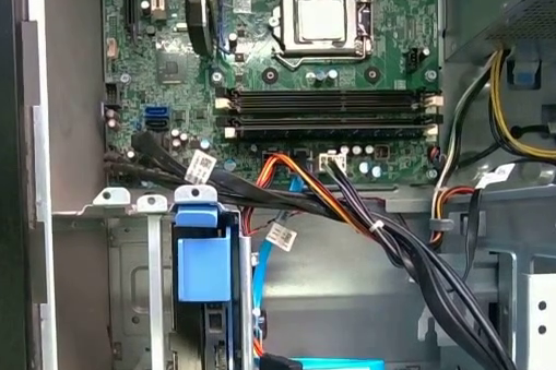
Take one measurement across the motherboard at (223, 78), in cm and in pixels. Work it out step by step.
Physical size ≈ 24.2 cm
Edges: (105, 78), (438, 78)
Apparent size = 438 − 105 = 333 px
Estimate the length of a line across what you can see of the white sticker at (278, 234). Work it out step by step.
Physical size ≈ 1.8 cm
Edges: (268, 230), (293, 242)
Apparent size = √((293 − 268)² + (242 − 230)²) = 28 px
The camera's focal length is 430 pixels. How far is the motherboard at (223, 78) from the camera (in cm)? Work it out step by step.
Distance = focal length × physical size / apparent size = 430 × 24.2 / 333 = 31.2 cm
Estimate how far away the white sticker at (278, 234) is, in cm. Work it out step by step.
Distance = focal length × physical size / apparent size = 430 × 1.8 / 28 = 27.6 cm
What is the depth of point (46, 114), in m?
0.16
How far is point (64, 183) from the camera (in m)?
0.22
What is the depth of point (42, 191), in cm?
16.5
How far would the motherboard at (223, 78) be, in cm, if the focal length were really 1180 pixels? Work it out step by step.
Distance = focal length × physical size / apparent size = 1180 × 24.2 / 333 = 85.8 cm
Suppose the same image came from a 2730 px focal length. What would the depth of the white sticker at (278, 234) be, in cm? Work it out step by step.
Distance = focal length × physical size / apparent size = 2730 × 1.8 / 28 = 175.5 cm
